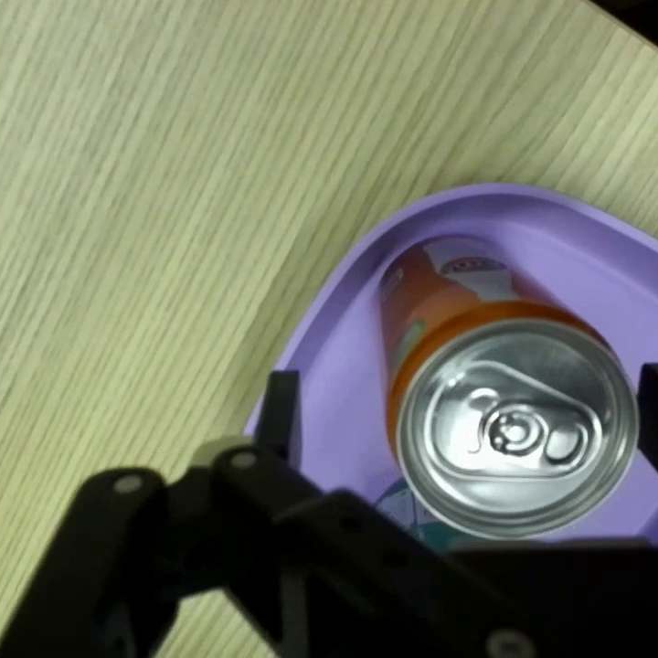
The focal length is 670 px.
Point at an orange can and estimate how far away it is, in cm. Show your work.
Position in the image: (511, 400)
Opposite edges: (387, 392), (627, 378)
Apparent size = sqrt((627 - 387)**2 + (392 - 378)**2) = 240 px
Physical size ~ 5.2 cm
Distance from the camera = focal length * physical size / apparent size = 670 * 5.2 / 240 = 14.5 cm
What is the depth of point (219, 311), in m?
0.252
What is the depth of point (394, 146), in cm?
23.4
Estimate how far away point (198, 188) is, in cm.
23.8
